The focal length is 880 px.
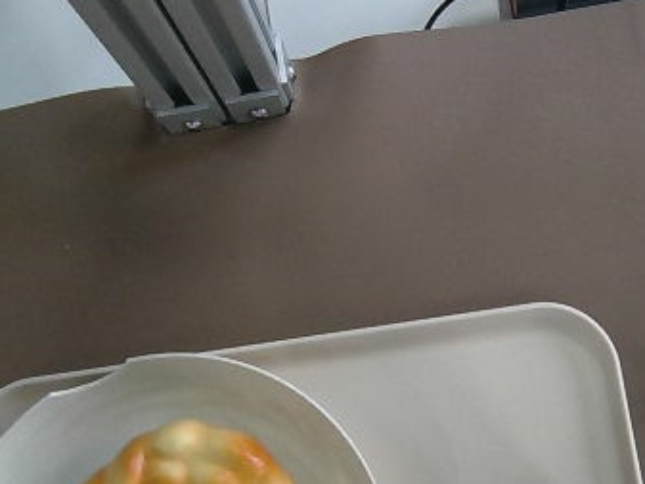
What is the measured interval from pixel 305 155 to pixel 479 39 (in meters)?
0.107

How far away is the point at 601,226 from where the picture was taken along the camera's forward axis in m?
0.419

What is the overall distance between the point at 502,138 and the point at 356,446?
168 mm

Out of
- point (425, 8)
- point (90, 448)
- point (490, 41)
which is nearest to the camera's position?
point (90, 448)

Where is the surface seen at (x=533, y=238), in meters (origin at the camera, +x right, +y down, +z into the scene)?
(0.102, -0.002, 0.423)

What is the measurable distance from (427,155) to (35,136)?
0.657 feet

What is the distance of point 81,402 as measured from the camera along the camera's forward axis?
16.41 inches

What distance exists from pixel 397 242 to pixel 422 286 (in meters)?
0.025

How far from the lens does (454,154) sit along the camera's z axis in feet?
1.446

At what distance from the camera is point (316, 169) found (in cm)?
44.9

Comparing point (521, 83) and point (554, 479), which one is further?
point (521, 83)

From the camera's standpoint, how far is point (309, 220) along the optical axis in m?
0.442

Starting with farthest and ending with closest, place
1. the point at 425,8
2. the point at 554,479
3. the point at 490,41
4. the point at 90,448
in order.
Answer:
the point at 425,8 > the point at 490,41 > the point at 90,448 > the point at 554,479

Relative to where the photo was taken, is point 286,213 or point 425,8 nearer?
point 286,213

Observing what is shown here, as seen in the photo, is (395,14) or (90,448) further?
(395,14)

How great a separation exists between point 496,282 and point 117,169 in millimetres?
199

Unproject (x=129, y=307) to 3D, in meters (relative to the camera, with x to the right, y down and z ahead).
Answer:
(-0.093, 0.032, 0.444)

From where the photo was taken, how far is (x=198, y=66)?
0.410 metres

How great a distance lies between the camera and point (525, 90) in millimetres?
444

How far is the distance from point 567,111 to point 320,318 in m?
0.160

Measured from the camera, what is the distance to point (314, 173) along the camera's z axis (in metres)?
0.449

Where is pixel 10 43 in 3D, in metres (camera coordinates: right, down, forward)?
(-0.201, -0.128, 0.616)

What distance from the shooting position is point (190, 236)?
0.449 m
